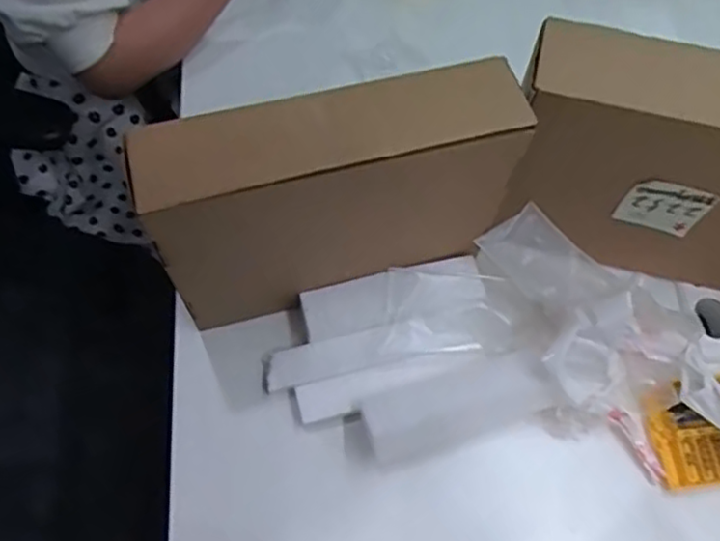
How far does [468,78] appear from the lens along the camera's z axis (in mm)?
567

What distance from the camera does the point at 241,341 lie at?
0.761 m

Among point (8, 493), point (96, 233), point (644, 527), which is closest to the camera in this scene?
point (644, 527)

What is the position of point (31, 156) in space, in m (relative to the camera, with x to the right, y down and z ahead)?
(-0.598, -0.206, 1.229)

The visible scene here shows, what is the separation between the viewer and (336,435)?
72.2 centimetres

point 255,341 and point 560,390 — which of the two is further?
point 255,341

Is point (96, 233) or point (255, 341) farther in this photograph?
point (96, 233)

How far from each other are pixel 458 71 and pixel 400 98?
2.21 inches

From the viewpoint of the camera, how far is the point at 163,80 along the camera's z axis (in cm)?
99.2

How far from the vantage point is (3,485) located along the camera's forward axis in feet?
4.951

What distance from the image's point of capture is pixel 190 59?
2.904 ft

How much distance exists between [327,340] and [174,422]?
0.623 ft

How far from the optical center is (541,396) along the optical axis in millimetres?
716

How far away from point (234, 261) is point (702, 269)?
507mm

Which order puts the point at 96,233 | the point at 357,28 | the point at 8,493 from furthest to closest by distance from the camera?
the point at 8,493, the point at 96,233, the point at 357,28

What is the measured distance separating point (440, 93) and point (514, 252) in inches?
9.22

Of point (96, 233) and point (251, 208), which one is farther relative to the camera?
point (96, 233)

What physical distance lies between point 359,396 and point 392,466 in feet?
0.260

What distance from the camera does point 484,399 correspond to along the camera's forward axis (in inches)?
28.23

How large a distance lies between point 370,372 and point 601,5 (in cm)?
61.2

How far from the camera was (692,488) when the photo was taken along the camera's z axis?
69.5 cm

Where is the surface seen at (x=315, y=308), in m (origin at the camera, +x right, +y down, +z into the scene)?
(-0.049, 0.042, 0.737)

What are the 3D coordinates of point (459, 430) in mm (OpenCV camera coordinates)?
(106, 169, 714)
